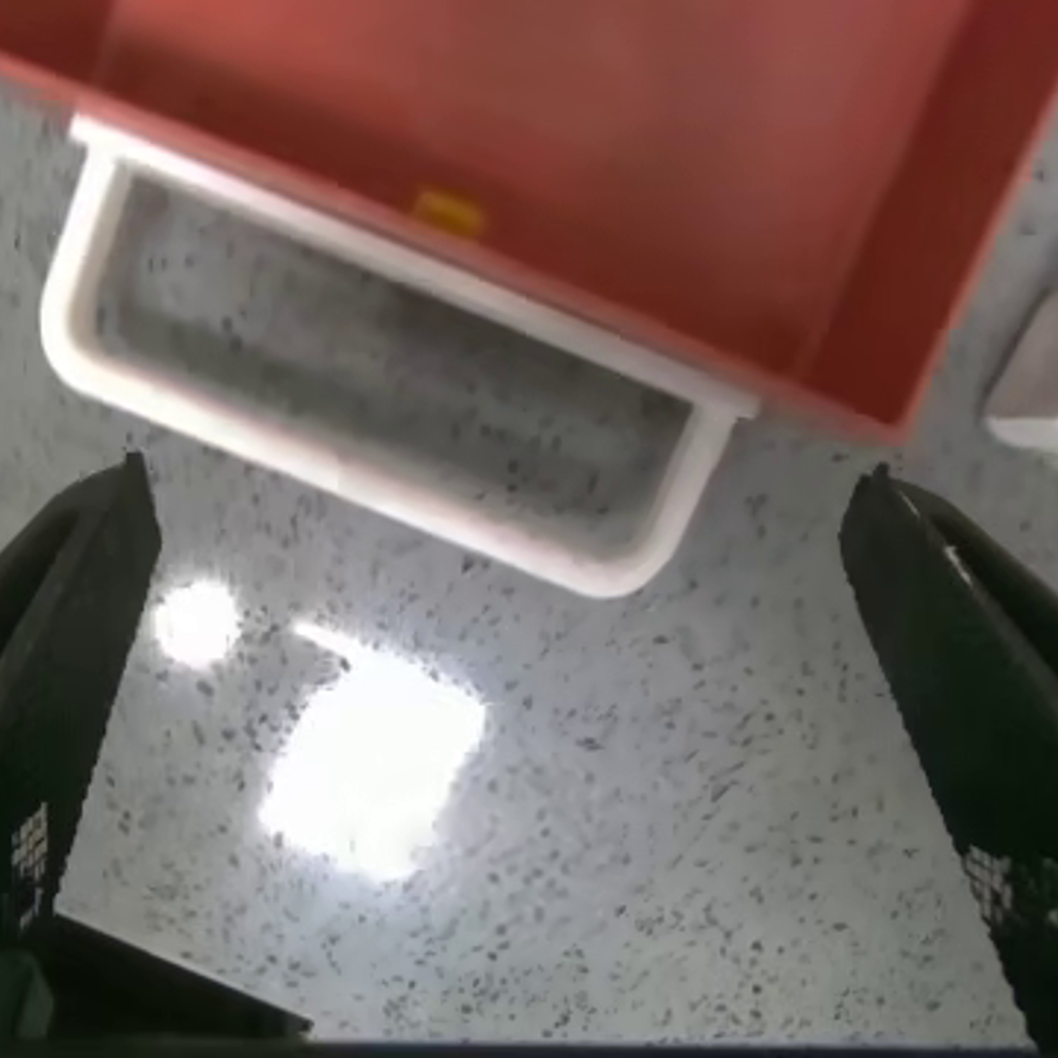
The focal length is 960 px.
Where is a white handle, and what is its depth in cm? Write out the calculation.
Position in the image: (116, 380)
Edges: (57, 245), (695, 501)
Size in the image = sqrt((695 - 57)**2 + (501 - 245)**2) = 687 px
True size ~ 14.8 cm
Depth = focal length * true size / size in the image = 960 * 14.8 / 687 = 20.7 cm
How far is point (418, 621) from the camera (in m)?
0.25
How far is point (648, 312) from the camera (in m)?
0.24
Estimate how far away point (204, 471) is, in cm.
24.8
